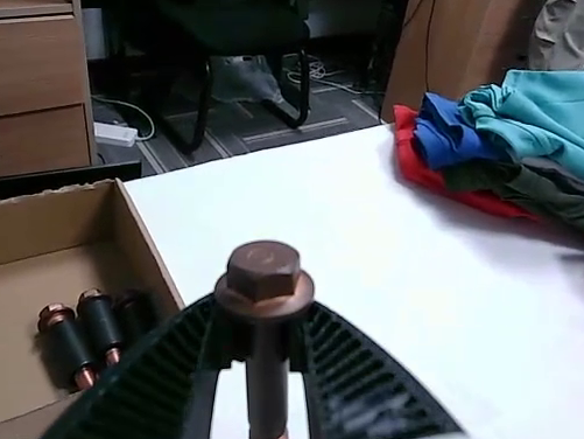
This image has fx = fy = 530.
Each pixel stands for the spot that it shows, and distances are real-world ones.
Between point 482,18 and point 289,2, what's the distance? 0.69 metres.
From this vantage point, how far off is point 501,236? 0.45 metres.
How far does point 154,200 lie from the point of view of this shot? 0.44 metres.
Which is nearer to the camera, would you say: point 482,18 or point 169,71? Point 482,18.
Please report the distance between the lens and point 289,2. 1.95 metres.
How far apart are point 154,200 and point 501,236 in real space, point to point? 0.29 metres.
